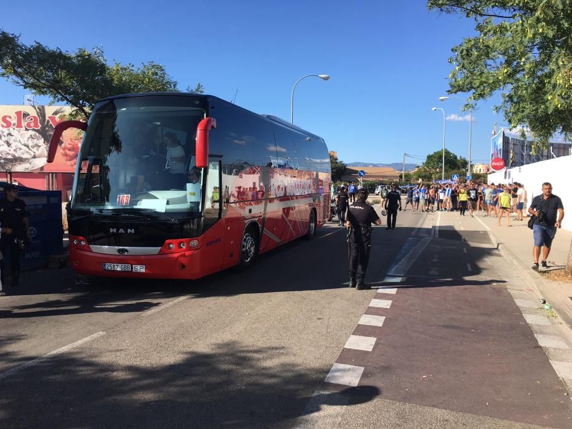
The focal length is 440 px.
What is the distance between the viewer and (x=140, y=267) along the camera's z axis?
274 inches

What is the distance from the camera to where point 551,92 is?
24.2 ft

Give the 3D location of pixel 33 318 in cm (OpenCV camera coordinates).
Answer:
(-347, 143, 601)

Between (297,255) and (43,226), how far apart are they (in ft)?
19.5

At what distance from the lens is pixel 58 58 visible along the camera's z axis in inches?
558

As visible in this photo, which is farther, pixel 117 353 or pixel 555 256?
pixel 555 256

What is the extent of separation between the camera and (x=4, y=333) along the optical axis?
538 centimetres

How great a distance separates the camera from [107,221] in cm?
699

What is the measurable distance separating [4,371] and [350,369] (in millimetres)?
3406

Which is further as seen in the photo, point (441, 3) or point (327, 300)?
point (441, 3)

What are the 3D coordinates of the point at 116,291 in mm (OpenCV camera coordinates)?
(-2920, 1319, 7533)

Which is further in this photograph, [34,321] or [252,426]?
[34,321]

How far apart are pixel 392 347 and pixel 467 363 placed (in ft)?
2.65

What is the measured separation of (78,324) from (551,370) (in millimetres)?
5578

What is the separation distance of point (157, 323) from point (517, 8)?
8.73 metres

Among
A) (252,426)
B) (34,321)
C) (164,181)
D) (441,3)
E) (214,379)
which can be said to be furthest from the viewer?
(441,3)

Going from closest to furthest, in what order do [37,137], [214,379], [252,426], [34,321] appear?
[252,426] → [214,379] → [34,321] → [37,137]

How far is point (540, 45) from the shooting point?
8131 mm

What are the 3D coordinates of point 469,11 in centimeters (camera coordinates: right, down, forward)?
(387, -429, 923)

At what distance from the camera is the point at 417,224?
66.5 ft

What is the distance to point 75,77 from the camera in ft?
48.2

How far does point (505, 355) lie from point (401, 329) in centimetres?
126

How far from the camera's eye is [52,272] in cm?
911
